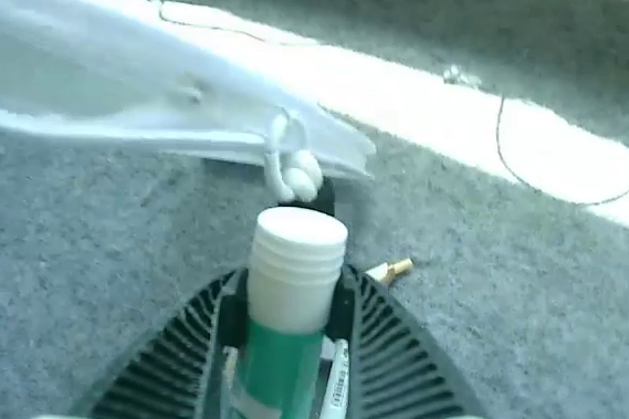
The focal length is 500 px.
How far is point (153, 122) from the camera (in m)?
0.158
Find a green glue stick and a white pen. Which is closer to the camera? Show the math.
Green glue stick: at (297, 250), depth ≈ 11.0 cm
White pen: at (333, 416), depth ≈ 23.9 cm
Depths: 11.0 < 23.9
Answer: green glue stick
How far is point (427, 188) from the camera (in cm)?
32.7
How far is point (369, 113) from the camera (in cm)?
36.6
